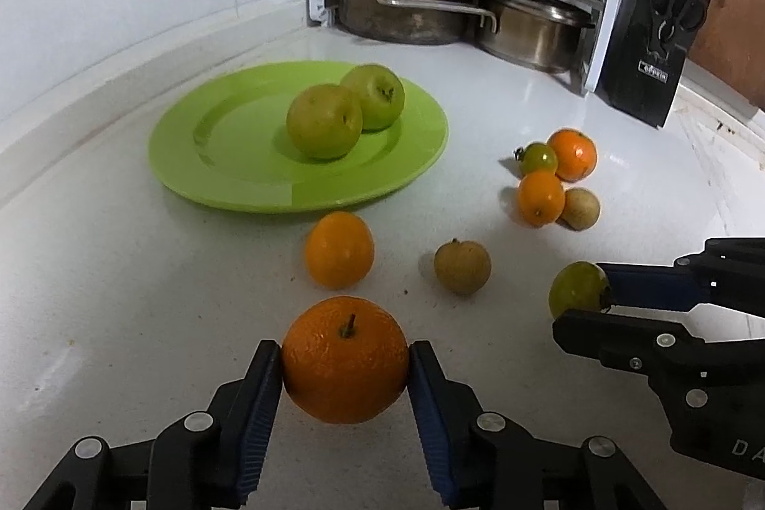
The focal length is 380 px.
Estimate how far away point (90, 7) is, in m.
0.24
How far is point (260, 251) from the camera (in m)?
0.20
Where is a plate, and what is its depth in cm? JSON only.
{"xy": [223, 178], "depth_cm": 22.1}
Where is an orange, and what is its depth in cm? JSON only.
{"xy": [344, 367], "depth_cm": 10.1}
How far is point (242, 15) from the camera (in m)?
0.40
